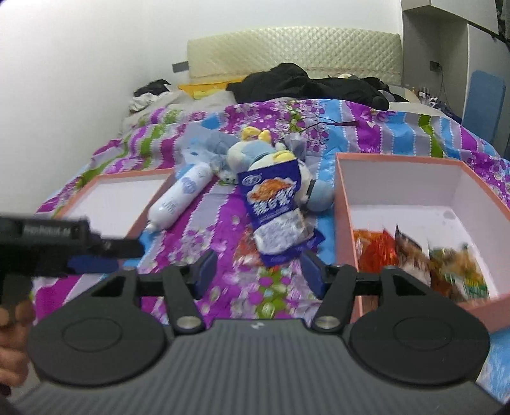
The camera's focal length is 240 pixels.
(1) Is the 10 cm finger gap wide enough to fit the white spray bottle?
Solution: Yep.
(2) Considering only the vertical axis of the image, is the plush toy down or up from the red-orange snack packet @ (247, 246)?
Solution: up
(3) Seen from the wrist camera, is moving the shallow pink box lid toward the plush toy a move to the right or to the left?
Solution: right
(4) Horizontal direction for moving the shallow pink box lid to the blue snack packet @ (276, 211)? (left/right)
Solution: right
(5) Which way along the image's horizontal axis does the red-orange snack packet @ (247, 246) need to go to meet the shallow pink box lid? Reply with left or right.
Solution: left
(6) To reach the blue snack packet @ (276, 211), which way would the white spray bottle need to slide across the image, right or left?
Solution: right
